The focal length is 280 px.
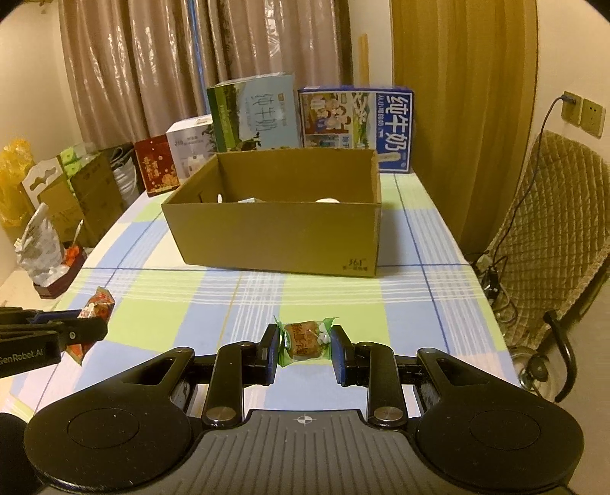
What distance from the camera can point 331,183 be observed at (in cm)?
56.0

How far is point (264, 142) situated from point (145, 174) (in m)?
0.35

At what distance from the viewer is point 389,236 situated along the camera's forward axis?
1.658 ft

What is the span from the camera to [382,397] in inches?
2.52

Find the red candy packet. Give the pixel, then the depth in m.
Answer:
(95, 308), 0.182 m

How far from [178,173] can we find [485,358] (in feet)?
2.59

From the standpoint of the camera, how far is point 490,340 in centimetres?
31.7

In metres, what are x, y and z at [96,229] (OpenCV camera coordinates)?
(-1.001, -0.163, 1.107)

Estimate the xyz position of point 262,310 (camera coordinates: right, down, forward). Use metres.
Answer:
(-0.059, 0.068, 0.404)

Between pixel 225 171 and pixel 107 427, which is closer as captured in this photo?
pixel 107 427

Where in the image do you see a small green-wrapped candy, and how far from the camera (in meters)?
(305, 340), 0.133 meters

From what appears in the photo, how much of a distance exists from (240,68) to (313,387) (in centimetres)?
155.4

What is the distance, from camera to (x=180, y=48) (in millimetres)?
1137

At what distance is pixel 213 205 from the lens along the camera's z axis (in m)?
0.39

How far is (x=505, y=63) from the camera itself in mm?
524

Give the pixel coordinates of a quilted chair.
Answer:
(549, 243)

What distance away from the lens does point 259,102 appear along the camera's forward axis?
0.58 metres

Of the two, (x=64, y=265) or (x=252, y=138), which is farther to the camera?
(x=64, y=265)

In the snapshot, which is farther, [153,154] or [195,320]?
[153,154]

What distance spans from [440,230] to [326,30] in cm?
130.3
